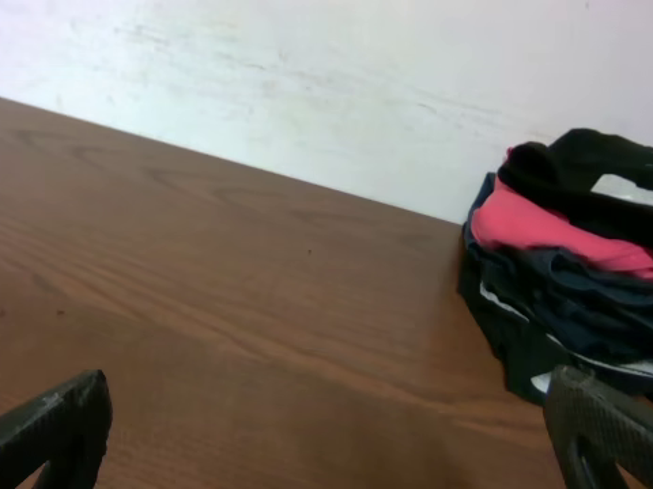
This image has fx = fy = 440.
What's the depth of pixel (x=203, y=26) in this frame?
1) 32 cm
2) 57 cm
2) 57 cm
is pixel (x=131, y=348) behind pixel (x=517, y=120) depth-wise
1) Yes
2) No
2) No
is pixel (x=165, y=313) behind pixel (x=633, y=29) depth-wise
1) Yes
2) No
2) No
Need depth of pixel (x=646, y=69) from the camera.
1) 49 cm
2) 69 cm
1) 49 cm
